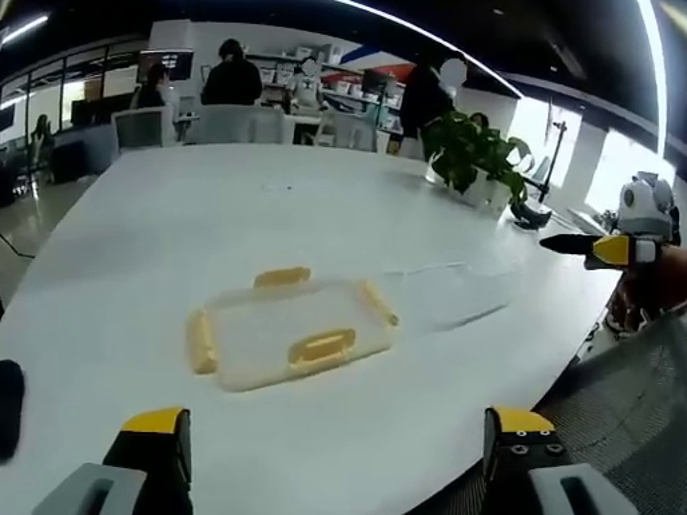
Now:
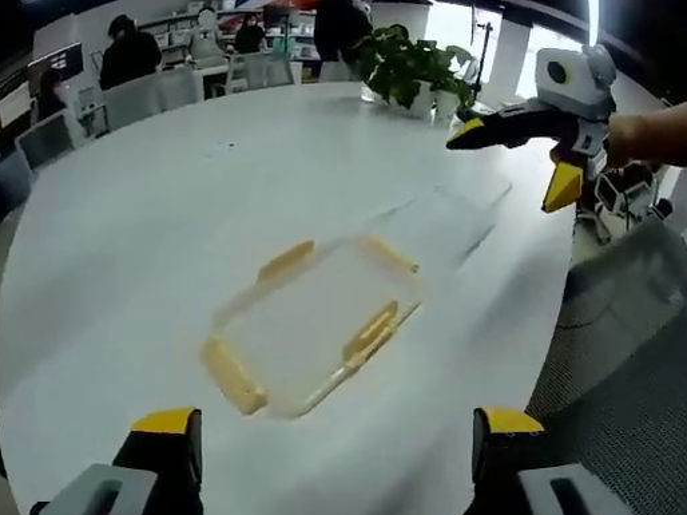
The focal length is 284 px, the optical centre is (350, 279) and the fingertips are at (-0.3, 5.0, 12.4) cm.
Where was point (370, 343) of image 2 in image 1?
[319, 357]
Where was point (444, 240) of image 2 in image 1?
[437, 307]
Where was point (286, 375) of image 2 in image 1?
[239, 357]
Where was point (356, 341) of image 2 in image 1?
[301, 347]
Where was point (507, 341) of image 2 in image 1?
[456, 405]
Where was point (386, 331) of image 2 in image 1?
[340, 356]
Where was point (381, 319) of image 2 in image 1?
[332, 338]
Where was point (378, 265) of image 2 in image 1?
[361, 306]
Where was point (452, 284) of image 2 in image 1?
[425, 343]
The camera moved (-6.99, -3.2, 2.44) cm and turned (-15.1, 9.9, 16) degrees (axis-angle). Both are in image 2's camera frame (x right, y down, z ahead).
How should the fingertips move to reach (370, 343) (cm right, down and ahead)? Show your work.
Match in image 1: (319, 357)
Lens distortion: small
Corrected for the turn = (319, 357) rotated by (15.1, -9.9, -16) degrees = (283, 294)
Disparity in x = 283 − 370 = -87 px
Pixels from centre = 283 − 350 = -67 px
Depth = (focal length × move right − pixels from centre × move ahead) ÷ disparity = (284 × (-6.99) − (-67) × 2.44) ÷ (-87) = (-1985.16 − (-163.48)) ÷ (-87) = -1821.68 ÷ (-87) = 20.9 cm
Right of the camera = (x − centre x) × depth ÷ focal length = (370 − 350) × 20.9 ÷ 284 = 1.5 cm
Down from the camera = (y − centre y) × depth ÷ focal length = (343 − 279) × 20.9 ÷ 284 = 4.7 cm
Offset = (right, down, depth) − fingertips = (1.5, 4.7, 20.9) − (-0.3, 5.0, 12.4) = (1.8, -0.3, 8.5) cm
Between the fingers? no
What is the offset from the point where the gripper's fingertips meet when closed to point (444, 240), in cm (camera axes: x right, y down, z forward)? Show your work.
Match in image 1: (437, 307)
Lens distortion: small
Corrected for the turn = (437, 307) rotated by (15.1, -9.9, -16) degrees = (381, 215)
Disparity in x = 381 − 444 = -63 px
Pixels from centre = 381 − 350 = 31 px
Depth = (focal length × move right − pixels from centre × move ahead) ÷ disparity = (284 × (-6.99) − 31 × 2.44) ÷ (-63) = (-1985.16 − 75.64) ÷ (-63) = -2060.8 ÷ (-63) = 32.7 cm
Right of the camera ≈ 11.3 cm
Down from the camera ≈ -4.8 cm
Offset = (right, down, depth) − fingertips = (11.3, -4.8, 32.7) − (-0.3, 5.0, 12.4) = (11.6, -9.8, 20.3) cm
Between the fingers? no
